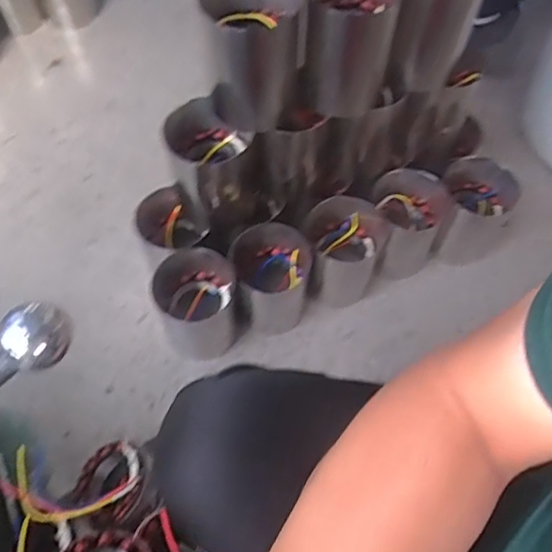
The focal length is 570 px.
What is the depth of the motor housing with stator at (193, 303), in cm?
89.6
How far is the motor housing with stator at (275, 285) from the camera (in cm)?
92.5
